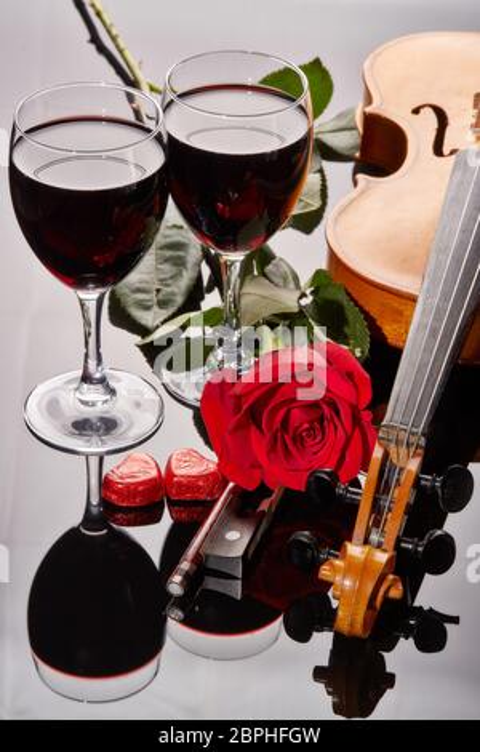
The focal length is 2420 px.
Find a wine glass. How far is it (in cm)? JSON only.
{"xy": [90, 244], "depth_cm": 103.4}
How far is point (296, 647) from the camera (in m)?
0.985
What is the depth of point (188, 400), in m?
1.113
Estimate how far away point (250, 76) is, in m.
1.142
